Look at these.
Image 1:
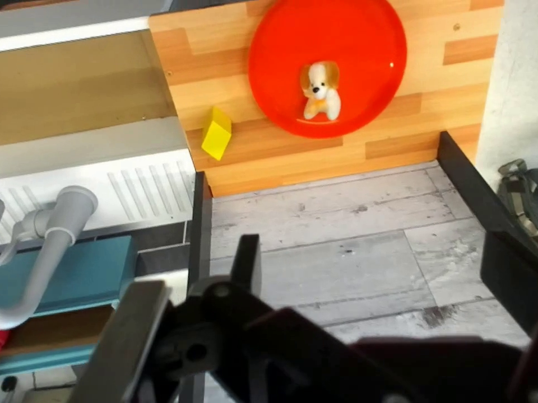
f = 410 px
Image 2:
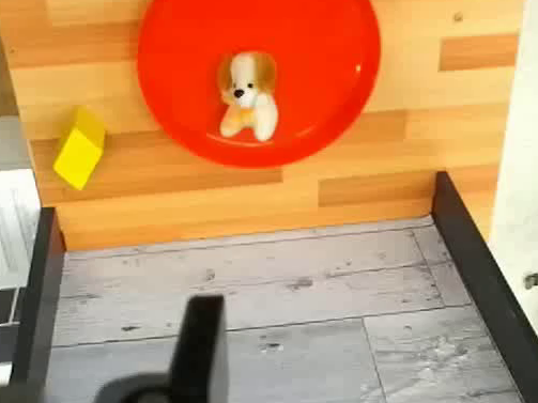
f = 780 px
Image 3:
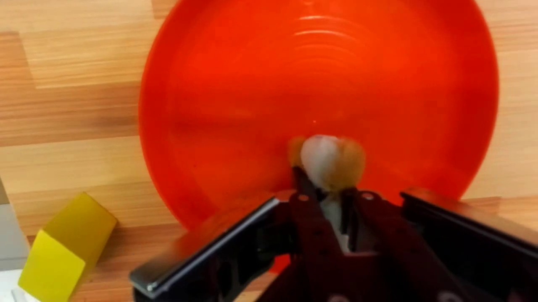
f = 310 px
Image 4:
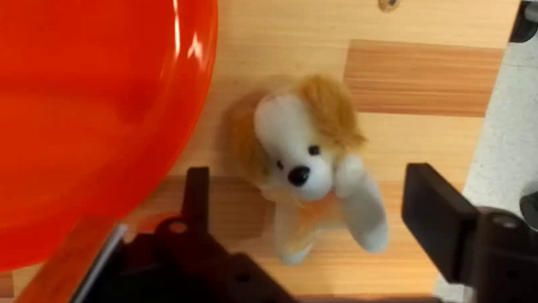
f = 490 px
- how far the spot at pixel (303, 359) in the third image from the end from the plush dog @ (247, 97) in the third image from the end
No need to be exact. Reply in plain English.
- Straight-line distance, the spot at pixel (303, 359) in the third image from the end to the plush dog @ (247, 97) in the third image from the end: 19 cm.
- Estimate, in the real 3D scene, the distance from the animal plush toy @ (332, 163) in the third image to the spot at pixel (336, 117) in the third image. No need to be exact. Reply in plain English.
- From the animal plush toy @ (332, 163) in the third image to the spot at pixel (336, 117) in the third image it is 4 cm.
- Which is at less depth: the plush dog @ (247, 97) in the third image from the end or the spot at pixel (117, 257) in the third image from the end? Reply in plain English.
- The nearer to the camera, of the plush dog @ (247, 97) in the third image from the end and the spot at pixel (117, 257) in the third image from the end, is the plush dog @ (247, 97) in the third image from the end.
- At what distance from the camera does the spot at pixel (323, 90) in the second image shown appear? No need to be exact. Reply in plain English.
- The camera sees the spot at pixel (323, 90) in the second image shown at a depth of 62 cm.
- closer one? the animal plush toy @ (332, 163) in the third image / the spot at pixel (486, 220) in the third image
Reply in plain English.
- Weighing the animal plush toy @ (332, 163) in the third image against the spot at pixel (486, 220) in the third image for camera distance, the nearer is the spot at pixel (486, 220) in the third image.
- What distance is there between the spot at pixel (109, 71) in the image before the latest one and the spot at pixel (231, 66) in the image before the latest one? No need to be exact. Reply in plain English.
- The real-world distance between the spot at pixel (109, 71) in the image before the latest one and the spot at pixel (231, 66) in the image before the latest one is approximately 7 cm.
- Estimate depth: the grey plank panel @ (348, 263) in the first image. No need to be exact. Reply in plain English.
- The z-distance from the camera to the grey plank panel @ (348, 263) in the first image is 46 cm.
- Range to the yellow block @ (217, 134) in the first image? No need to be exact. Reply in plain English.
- The yellow block @ (217, 134) in the first image lies at roughly 49 cm from the camera.
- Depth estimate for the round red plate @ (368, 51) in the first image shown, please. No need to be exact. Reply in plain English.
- The round red plate @ (368, 51) in the first image shown lies at roughly 47 cm from the camera.
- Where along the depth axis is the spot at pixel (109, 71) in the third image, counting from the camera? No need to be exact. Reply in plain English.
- In camera coordinates, the spot at pixel (109, 71) in the third image has a depth of 17 cm.
